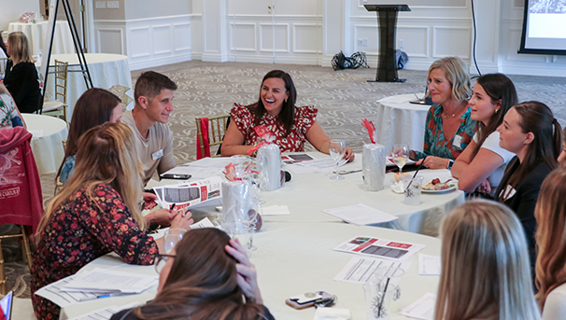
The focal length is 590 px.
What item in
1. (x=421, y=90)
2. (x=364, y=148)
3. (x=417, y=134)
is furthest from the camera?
(x=421, y=90)

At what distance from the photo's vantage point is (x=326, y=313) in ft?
5.51

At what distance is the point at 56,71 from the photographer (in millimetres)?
6410

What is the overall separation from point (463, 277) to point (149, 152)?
2695 mm

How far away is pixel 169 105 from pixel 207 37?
10.7 m

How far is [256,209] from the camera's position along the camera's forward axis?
2.29 m

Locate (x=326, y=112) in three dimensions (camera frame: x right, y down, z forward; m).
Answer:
(0.61, -0.67, 8.24)

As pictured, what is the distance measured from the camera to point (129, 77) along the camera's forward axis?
789cm

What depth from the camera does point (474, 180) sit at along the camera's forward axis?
9.49ft

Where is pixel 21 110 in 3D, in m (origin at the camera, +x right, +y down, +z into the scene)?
(-2.68, -0.51, 6.07)

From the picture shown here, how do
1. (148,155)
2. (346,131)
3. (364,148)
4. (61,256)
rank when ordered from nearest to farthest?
(61,256) → (364,148) → (148,155) → (346,131)

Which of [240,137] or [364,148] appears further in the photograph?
[240,137]

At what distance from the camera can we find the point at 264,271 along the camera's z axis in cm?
198

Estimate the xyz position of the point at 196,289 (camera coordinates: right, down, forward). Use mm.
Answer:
(-161, 241, 1098)

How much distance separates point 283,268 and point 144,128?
6.16 ft

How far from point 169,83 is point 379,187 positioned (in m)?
1.52

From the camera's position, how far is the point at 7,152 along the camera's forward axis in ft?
10.8

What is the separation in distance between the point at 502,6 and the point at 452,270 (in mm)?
10586

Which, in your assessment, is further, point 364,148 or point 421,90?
point 421,90

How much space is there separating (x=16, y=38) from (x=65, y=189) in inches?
183

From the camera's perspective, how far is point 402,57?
11672 millimetres

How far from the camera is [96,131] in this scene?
2.11 m

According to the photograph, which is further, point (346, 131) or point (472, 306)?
point (346, 131)
